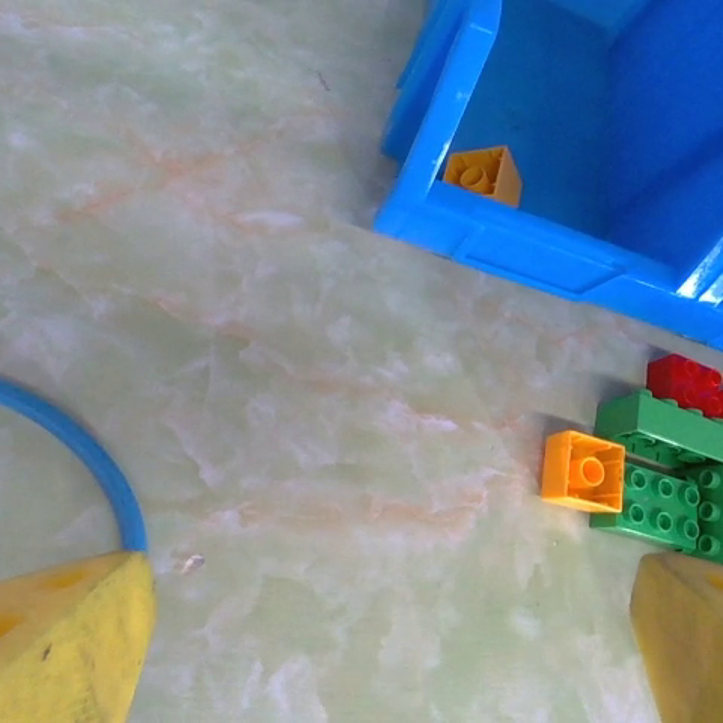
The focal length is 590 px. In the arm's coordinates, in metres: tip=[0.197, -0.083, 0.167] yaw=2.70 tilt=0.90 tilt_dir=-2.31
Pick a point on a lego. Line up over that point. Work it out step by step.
Lego: pixel (582, 463)
Where the gripper would land: (252, 557)
Gap right in the picture ≈ 0.143 m
Gap up in the picture ≈ 0.044 m
Picture right, in the arm's axes = (cos(yaw), sin(yaw)) = (cos(2.70), sin(2.70)) = (-0.904, 0.427)
Picture up, in the arm's axes = (-sin(yaw), cos(yaw)) = (-0.427, -0.904)
Move = gap right · picture right + gap up · picture up = 0.143 · (-0.904, 0.427) + 0.044 · (-0.427, -0.904) = (-0.148, 0.021) m
New position = tip + move = (0.197, -0.083) + (-0.148, 0.021) = (0.049, -0.062) m
Length of the move = √((-0.148)² + 0.021²) = 0.149 m
Already lined up (within 0.02 m)? 0.149 ≥ 0.02, so no
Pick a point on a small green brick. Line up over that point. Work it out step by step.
Small green brick: pixel (658, 515)
Where the gripper would land: (252, 557)
Gap right in the picture ≈ 0.182 m
Gap up in the picture ≈ 0.022 m
Picture right, in the arm's axes = (cos(yaw), sin(yaw)) = (cos(2.70), sin(2.70)) = (-0.904, 0.427)
Picture up, in the arm's axes = (-sin(yaw), cos(yaw)) = (-0.427, -0.904)
Move = gap right · picture right + gap up · picture up = 0.182 · (-0.904, 0.427) + 0.022 · (-0.427, -0.904) = (-0.174, 0.058) m
New position = tip + move = (0.197, -0.083) + (-0.174, 0.058) = (0.023, -0.025) m
Length of the move = √((-0.174)² + 0.058²) = 0.183 m
Already lined up (within 0.02 m)? 0.183 ≥ 0.02, so no
